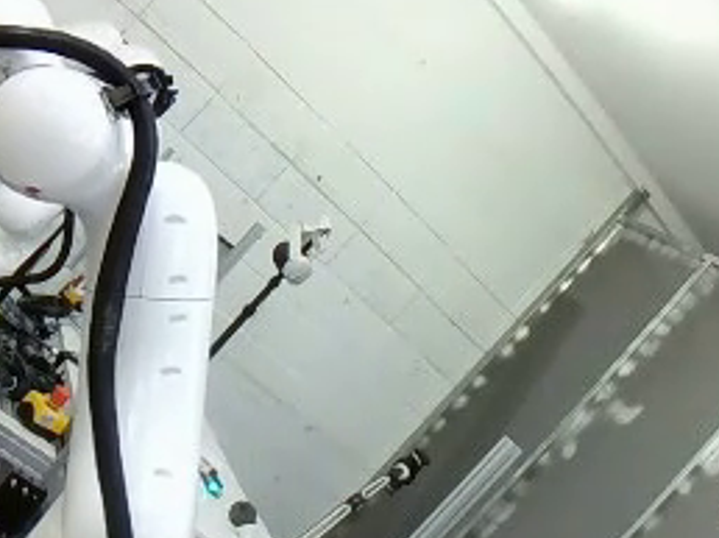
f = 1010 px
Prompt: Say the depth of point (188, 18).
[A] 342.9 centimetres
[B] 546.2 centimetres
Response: A

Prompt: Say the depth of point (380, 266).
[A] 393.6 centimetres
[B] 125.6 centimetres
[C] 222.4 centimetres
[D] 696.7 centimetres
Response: A

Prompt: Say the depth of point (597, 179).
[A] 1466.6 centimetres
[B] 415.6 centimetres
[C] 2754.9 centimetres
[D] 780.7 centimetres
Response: B

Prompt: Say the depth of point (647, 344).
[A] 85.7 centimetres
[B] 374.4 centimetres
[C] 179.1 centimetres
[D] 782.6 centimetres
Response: B

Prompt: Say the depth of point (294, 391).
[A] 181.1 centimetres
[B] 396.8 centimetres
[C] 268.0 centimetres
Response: B

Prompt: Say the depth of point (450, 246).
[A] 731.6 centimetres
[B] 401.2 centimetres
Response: B

